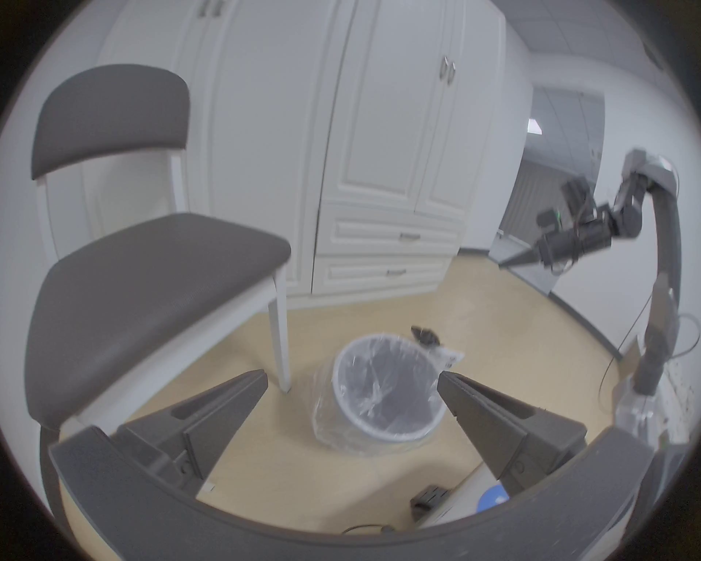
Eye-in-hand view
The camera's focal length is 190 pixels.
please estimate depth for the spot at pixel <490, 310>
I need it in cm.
105.3

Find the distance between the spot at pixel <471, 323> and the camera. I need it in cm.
91.6

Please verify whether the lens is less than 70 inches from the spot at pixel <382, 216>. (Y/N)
Y

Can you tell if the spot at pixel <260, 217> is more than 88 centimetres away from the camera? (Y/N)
N

